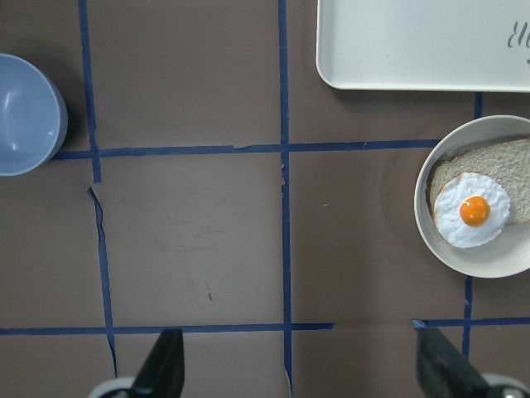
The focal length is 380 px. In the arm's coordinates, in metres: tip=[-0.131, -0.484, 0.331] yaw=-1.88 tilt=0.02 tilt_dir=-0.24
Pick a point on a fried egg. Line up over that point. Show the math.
Fried egg: pixel (472, 205)
Spot straight below the gripper: (279, 220)
Gap right in the picture ≈ 0.229 m
Gap up in the picture ≈ 0.020 m
Picture right, in the arm's axes = (cos(yaw), sin(yaw)) = (cos(-1.88), sin(-1.88)) = (-0.304, -0.953)
Picture up, in the arm's axes = (-sin(yaw), cos(yaw)) = (0.953, -0.304)
Move = gap right × picture right + gap up × picture up = 0.229 × (-0.304, -0.953) + 0.020 × (0.953, -0.304) = (-0.051, -0.224) m
New position = tip + move = (-0.131, -0.484) + (-0.051, -0.224) = (-0.182, -0.708) m
Distance to move = √((-0.051)² + (-0.224)²) = 0.230 m
Lined up already (within 0.02 m)? 0.230 ≥ 0.02, so no
